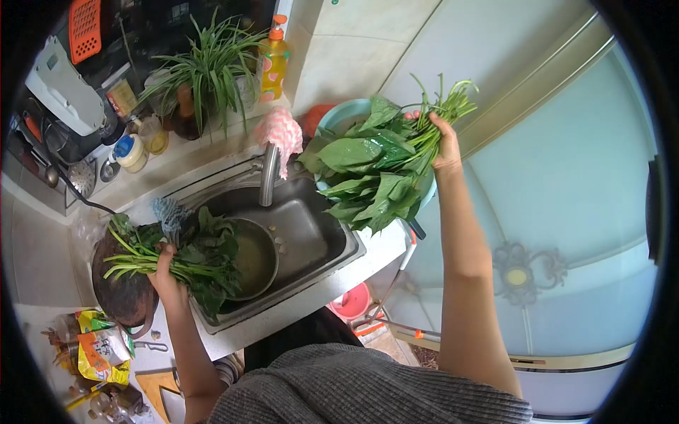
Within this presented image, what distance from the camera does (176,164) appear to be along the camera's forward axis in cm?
51.2

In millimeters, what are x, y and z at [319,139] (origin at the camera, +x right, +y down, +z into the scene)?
(-25, -150, 445)

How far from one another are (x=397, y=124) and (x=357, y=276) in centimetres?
49.8

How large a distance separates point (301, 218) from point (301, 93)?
0.490 metres

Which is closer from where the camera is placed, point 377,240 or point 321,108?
point 321,108

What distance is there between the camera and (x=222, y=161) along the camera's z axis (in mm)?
615

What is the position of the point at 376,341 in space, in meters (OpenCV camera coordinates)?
(0.315, 0.916, 1.301)

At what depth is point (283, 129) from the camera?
0.329 metres

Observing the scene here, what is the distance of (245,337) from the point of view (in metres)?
0.517

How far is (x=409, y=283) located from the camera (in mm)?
979

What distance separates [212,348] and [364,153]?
66.4 centimetres

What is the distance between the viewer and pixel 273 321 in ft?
1.834

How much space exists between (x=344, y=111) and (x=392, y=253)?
1.631ft

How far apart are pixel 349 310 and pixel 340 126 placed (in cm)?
114.8

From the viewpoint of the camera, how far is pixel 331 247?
84.5cm

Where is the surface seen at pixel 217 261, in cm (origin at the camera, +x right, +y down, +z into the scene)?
(-21.6, 9.8, 36.7)

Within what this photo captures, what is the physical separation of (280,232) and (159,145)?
0.559 m

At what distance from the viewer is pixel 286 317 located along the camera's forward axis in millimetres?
576

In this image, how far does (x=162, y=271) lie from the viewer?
0.836 feet
